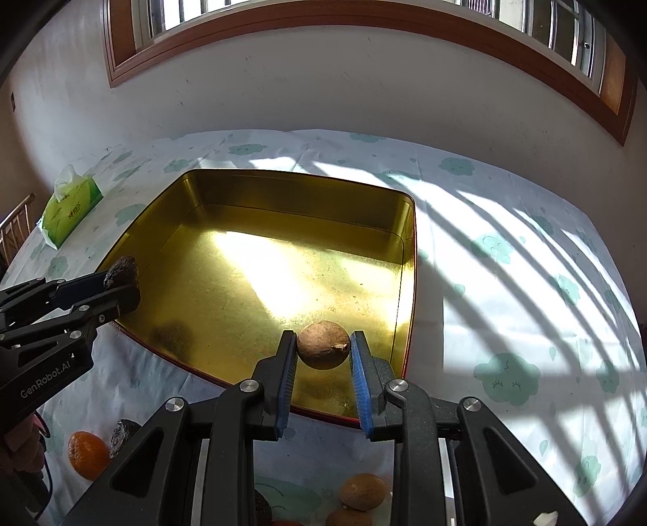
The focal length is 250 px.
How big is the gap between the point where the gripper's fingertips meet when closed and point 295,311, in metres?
0.057

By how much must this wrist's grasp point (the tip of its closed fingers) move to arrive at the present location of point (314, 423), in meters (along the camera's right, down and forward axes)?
(-0.005, 0.054, 0.004)

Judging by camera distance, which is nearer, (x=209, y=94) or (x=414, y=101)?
(x=414, y=101)

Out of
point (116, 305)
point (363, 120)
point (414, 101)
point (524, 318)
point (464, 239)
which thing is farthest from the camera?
point (363, 120)

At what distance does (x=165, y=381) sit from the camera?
144 millimetres

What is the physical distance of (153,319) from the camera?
0.173 metres

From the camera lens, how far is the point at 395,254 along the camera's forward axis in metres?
0.216

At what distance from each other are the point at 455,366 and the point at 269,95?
606 millimetres

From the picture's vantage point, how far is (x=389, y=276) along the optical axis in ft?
0.661

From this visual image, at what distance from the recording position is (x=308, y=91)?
436 millimetres

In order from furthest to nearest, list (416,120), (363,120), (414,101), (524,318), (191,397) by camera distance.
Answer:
(363,120) → (416,120) → (414,101) → (524,318) → (191,397)

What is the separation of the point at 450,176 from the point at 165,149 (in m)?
0.537

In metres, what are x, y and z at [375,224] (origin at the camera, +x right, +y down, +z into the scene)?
(0.050, -0.047, 0.227)

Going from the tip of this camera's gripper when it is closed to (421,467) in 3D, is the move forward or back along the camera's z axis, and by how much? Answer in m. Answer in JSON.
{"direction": "back", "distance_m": 0.088}

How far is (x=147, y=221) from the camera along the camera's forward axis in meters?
0.195

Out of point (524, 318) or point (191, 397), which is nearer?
point (191, 397)

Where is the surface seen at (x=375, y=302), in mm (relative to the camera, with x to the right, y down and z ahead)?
(41, 21, 186)

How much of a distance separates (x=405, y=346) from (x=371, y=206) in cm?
13.4

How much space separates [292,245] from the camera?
0.726ft

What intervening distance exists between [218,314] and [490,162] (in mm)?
608

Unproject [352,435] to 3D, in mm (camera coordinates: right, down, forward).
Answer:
(19, 98, 128)

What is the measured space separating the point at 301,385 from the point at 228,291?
0.096 metres

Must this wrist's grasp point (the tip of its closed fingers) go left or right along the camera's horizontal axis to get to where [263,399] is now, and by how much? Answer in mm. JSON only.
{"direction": "left", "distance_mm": 20}

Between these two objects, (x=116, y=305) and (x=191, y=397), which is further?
(x=191, y=397)

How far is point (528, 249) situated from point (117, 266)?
0.408m

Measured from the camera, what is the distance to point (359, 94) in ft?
1.378

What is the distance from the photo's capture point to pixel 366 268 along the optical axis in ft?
0.679
